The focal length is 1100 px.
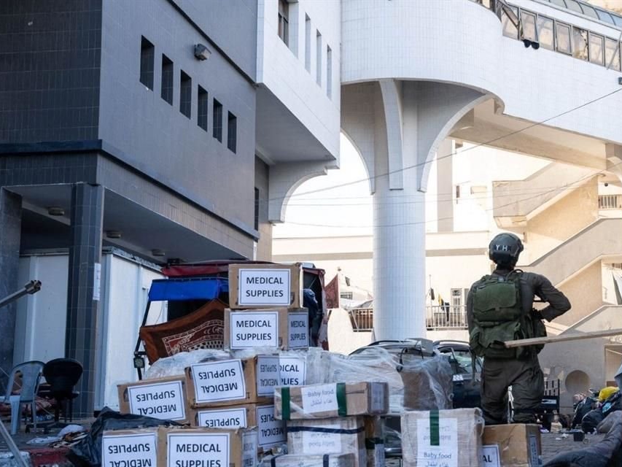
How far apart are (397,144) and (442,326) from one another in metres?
14.3

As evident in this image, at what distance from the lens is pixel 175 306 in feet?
53.1

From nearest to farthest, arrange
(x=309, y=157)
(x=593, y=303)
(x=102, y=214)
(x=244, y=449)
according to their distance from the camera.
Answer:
(x=244, y=449)
(x=102, y=214)
(x=309, y=157)
(x=593, y=303)

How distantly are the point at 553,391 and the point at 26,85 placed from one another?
2543cm

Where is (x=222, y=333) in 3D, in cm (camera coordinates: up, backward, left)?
(-138, -1515, 122)

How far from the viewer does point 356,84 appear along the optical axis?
40240 millimetres

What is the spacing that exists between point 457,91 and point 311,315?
24.8 metres

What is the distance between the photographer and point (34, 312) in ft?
63.6

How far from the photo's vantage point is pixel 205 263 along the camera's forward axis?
51.3 ft

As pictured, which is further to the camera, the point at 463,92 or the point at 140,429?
the point at 463,92

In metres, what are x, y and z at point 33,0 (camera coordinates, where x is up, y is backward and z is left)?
(4.03, -18.98, 4.80)

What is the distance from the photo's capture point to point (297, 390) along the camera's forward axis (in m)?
9.48

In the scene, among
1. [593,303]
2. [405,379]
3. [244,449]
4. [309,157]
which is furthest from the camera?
[593,303]

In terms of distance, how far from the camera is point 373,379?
39.6ft

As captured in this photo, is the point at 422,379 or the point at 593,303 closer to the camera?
the point at 422,379

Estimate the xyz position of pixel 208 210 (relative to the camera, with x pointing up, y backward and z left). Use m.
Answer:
(0.51, -24.18, 2.26)

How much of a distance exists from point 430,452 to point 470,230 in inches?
2156

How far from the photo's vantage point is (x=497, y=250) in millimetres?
10434

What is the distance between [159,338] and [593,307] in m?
38.9

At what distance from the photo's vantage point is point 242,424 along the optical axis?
32.4ft

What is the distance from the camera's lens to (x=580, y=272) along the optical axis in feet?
166

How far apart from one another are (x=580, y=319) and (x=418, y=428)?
4093 cm

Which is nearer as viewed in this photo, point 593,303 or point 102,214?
point 102,214
